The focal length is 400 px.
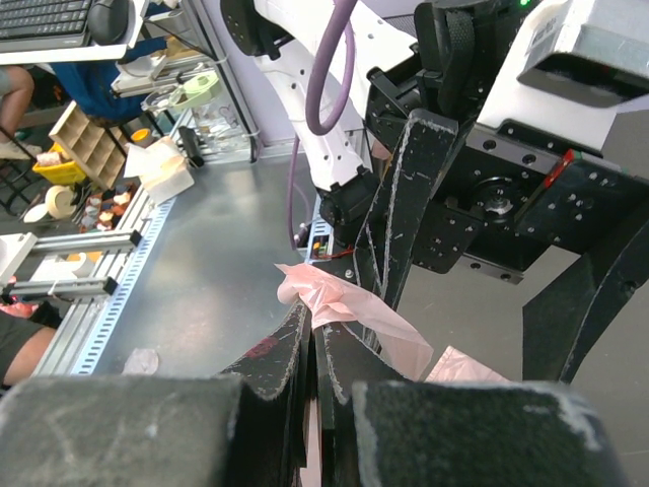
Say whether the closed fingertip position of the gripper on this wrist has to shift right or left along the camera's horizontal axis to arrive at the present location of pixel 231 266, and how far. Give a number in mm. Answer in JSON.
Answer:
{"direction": "left", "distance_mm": 164}

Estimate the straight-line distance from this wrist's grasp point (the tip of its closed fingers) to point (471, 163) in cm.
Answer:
11.2

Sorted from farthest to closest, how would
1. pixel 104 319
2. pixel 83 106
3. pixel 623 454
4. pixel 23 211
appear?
pixel 23 211 → pixel 83 106 → pixel 104 319 → pixel 623 454

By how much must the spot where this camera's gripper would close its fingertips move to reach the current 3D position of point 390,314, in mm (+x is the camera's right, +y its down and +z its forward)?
(30, 6, 7)

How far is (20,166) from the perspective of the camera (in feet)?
8.655

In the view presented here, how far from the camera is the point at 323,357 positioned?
0.295 ft

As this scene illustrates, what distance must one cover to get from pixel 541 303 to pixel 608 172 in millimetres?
85

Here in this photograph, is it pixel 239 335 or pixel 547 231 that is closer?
pixel 547 231

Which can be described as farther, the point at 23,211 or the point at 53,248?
the point at 23,211

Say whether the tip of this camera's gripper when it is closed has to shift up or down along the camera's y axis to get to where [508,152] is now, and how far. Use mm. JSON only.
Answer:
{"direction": "up", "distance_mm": 64}

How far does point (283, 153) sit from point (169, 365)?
506 millimetres

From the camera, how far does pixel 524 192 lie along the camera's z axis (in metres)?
0.206

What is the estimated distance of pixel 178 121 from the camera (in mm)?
1065

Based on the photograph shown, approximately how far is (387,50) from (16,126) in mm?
2874

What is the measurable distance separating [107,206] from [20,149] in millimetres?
1047

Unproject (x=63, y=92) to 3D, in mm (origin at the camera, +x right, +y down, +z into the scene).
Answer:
(-1832, -1081, 2757)

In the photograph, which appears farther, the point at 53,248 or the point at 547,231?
the point at 53,248

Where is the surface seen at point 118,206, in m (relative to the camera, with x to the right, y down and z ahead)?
(-1.029, -0.201, 1.970)

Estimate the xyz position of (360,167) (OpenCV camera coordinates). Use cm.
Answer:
(5.1, -11.2, 56.6)

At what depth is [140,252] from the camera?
805mm

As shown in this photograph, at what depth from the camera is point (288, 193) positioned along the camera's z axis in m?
0.738

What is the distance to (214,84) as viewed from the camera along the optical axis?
2.799 feet

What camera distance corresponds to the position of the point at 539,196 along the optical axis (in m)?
0.192

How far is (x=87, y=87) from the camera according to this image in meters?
1.410

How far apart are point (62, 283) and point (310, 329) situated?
82.8 cm

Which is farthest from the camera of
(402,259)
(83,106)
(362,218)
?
(83,106)

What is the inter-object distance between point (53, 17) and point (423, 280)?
76.8cm
